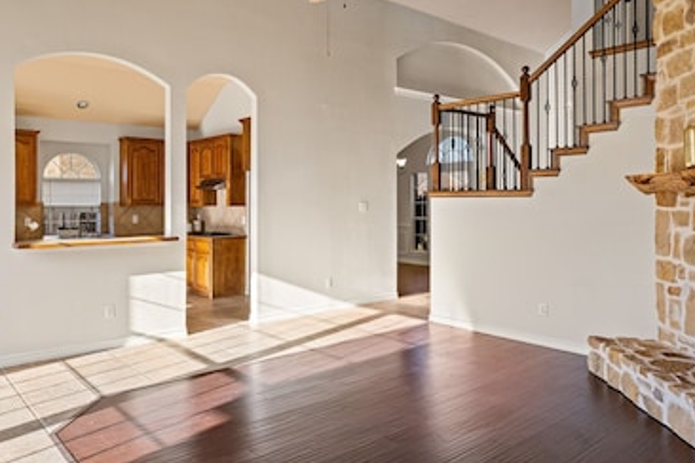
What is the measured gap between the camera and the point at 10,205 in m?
4.51

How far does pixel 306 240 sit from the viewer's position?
709cm

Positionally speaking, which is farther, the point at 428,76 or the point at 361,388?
the point at 428,76

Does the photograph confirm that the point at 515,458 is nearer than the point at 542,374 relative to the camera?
Yes

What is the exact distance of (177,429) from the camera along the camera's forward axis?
11.3ft

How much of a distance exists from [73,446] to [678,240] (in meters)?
4.36

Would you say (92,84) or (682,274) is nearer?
(682,274)

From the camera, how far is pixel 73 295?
4921 millimetres

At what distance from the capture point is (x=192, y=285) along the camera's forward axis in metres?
8.77

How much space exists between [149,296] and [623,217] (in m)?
4.46

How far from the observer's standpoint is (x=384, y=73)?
7961 millimetres

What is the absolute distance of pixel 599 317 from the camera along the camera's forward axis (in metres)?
5.38

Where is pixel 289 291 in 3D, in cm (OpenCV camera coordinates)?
(-75, 74, 692)

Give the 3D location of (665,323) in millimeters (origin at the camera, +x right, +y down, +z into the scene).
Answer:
(2373, 694, 4570)

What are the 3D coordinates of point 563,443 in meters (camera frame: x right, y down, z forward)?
(1.24, 1.24, 3.49)

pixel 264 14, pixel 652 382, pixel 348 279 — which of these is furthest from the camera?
pixel 348 279

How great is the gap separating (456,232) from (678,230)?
2408 millimetres

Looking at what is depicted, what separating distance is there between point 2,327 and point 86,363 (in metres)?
0.77

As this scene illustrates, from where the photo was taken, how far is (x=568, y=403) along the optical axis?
416 centimetres

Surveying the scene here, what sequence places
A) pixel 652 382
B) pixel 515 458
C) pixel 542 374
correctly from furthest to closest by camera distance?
pixel 542 374
pixel 652 382
pixel 515 458

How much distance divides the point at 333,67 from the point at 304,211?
1.95 m

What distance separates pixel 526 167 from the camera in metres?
5.84

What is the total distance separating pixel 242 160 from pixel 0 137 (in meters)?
4.11
